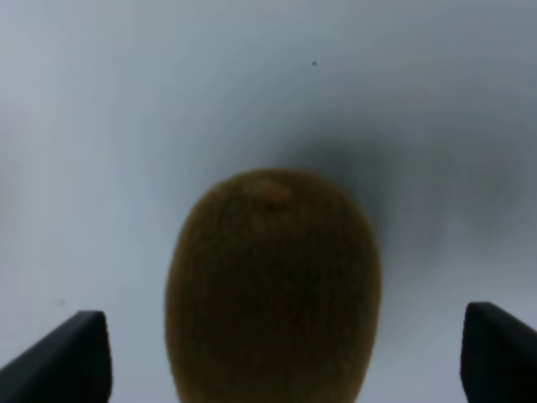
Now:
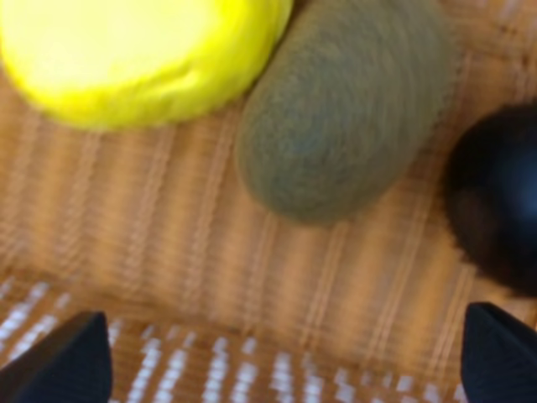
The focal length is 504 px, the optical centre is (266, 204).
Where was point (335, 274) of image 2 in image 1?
out of view
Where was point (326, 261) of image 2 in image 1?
out of view
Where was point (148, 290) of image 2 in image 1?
out of view
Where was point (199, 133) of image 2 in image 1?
out of view
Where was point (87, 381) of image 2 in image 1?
on the gripper
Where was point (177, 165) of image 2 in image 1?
out of view
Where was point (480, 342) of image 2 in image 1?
on the gripper
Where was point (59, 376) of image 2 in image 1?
on the gripper
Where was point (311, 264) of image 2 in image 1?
out of view
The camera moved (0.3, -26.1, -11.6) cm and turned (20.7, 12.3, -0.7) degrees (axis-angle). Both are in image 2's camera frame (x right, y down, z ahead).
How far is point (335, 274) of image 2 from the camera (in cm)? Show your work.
In image 1: out of view, so can't triangulate
Depth by eye ~ 20.8 cm
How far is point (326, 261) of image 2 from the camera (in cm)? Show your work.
In image 1: out of view, so can't triangulate
Depth by eye ~ 20.8 cm
